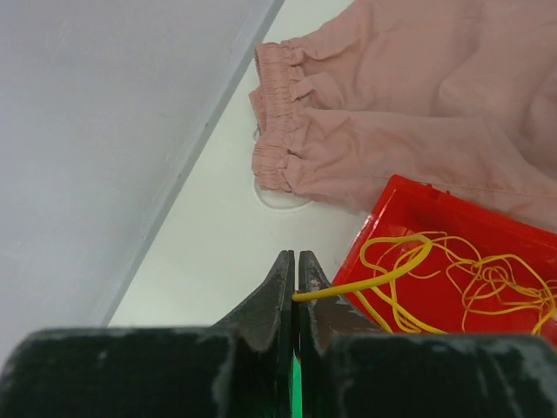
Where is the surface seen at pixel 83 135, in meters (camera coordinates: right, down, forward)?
(-0.199, -0.076, 0.399)

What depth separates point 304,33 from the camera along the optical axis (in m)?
0.468

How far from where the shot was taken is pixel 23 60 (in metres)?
0.339

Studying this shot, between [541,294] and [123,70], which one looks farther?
[123,70]

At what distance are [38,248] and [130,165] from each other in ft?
0.418

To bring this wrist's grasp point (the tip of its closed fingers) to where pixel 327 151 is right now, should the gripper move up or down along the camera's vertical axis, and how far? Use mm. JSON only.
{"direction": "up", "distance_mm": 72}

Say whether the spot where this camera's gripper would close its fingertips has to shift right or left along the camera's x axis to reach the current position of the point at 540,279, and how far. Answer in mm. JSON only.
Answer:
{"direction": "right", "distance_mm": 170}

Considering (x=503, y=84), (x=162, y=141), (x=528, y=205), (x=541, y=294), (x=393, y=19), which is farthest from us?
(x=162, y=141)

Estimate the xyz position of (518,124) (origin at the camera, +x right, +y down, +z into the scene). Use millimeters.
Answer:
(198, -69, 296)

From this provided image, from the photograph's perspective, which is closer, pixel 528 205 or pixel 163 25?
pixel 528 205

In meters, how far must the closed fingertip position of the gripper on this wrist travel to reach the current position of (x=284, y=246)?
0.245

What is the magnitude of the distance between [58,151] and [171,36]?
0.175 m

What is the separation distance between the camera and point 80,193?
0.417m

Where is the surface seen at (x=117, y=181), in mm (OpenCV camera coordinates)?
(-185, -31, 444)

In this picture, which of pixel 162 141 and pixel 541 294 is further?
pixel 162 141

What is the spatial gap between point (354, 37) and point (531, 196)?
239mm

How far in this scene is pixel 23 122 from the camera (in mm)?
355

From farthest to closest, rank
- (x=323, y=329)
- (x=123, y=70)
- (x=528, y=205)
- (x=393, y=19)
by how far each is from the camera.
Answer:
(x=123, y=70) → (x=393, y=19) → (x=528, y=205) → (x=323, y=329)

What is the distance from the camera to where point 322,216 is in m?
0.383

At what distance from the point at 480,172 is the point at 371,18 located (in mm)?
212

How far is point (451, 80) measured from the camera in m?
0.331

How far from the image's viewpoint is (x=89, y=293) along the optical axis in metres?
0.465

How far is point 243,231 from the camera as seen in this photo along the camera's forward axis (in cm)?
42.4

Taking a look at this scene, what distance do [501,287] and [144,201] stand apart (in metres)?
0.401

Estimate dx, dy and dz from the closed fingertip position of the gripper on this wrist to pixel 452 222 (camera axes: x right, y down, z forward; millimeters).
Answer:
(118, -9, 114)

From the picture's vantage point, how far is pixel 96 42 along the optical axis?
14.87 inches

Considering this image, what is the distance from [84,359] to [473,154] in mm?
308
